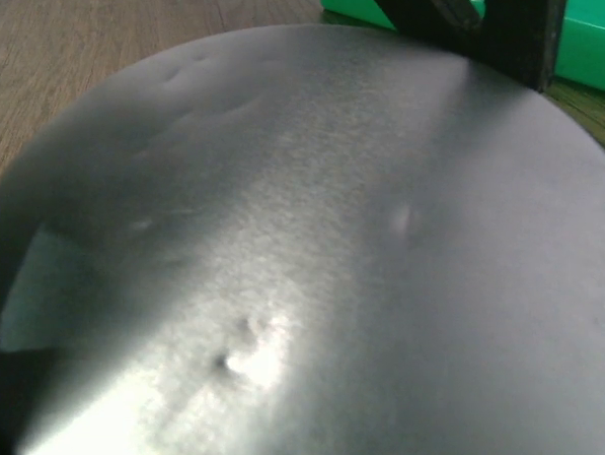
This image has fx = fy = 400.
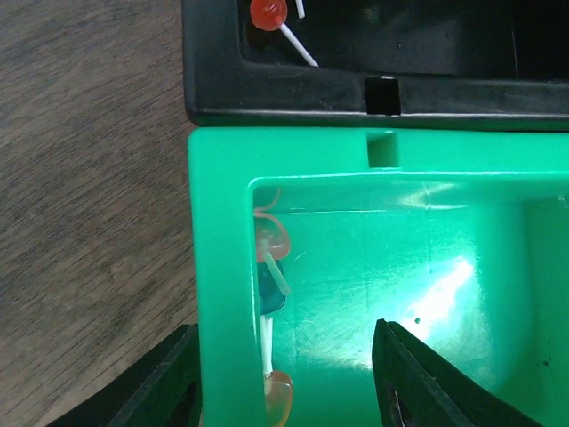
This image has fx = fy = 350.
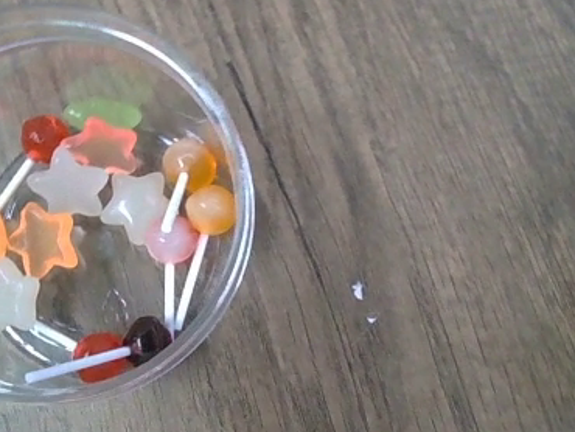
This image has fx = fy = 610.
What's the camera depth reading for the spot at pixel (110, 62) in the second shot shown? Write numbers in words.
Thirteen centimetres
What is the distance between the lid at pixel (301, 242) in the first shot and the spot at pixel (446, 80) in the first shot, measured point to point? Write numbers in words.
Four centimetres
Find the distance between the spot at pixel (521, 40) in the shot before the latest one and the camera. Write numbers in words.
Seventeen centimetres
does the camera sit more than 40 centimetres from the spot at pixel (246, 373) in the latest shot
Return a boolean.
False
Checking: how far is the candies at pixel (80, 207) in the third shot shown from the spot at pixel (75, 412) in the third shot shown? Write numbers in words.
Six centimetres
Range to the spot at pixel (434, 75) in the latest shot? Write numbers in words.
Twenty centimetres
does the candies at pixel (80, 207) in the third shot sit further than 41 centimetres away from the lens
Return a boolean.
False
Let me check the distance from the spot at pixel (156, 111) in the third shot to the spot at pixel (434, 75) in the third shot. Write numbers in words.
Nine centimetres
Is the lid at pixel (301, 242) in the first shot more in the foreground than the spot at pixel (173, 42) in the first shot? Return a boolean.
True
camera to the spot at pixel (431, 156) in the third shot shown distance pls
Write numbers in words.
Nineteen centimetres
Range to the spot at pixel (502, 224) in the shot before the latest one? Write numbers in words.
Sixteen centimetres
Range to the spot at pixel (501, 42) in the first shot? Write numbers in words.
Seven centimetres
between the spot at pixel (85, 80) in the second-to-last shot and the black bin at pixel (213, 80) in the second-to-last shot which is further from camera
The spot at pixel (85, 80) in the second-to-last shot
